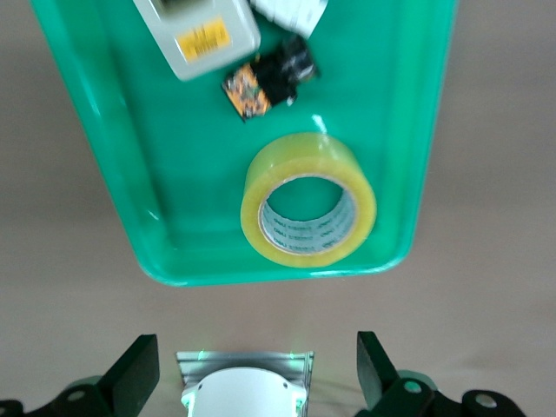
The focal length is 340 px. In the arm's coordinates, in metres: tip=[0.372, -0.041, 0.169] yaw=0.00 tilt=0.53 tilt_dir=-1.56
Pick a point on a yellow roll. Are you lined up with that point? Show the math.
Yellow roll: at (311, 243)
Spot straight below the gripper: (265, 202)
Gap right in the image ~ 0.040 m
Gap up in the image ~ -0.057 m
Image right, in the arm's axes = (cos(yaw), sin(yaw)) = (cos(0.00), sin(0.00)) = (1.000, 0.000)
Image up, in the arm's axes = (-sin(yaw), cos(yaw)) = (0.000, 1.000)
Move = gap right * image right + gap up * image up = 0.040 * (1.000, 0.000) + (-0.057) * (0.000, 1.000) = (0.040, -0.057) m
New position = tip + move = (0.372, -0.041) + (0.040, -0.057) = (0.412, -0.098) m
Distance to move = sqrt(0.040**2 + (-0.057)**2) = 0.070 m
Lined up (within 0.02 m)? 0.070 >= 0.02, so no
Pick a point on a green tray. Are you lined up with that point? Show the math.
Green tray: at (175, 149)
Spot straight below the gripper: (265, 202)
Gap right in the image ~ -0.078 m
Gap up in the image ~ 0.023 m
Image right, in the arm's axes = (cos(yaw), sin(yaw)) = (cos(0.00), sin(0.00)) = (1.000, 0.000)
Image up, in the arm's axes = (-sin(yaw), cos(yaw)) = (0.000, 1.000)
Move = gap right * image right + gap up * image up = -0.078 * (1.000, 0.000) + 0.023 * (0.000, 1.000) = (-0.078, 0.023) m
New position = tip + move = (0.372, -0.041) + (-0.078, 0.023) = (0.294, -0.018) m
Distance to move = sqrt((-0.078)**2 + 0.023**2) = 0.081 m
Lined up (within 0.02 m)? 0.081 >= 0.02, so no
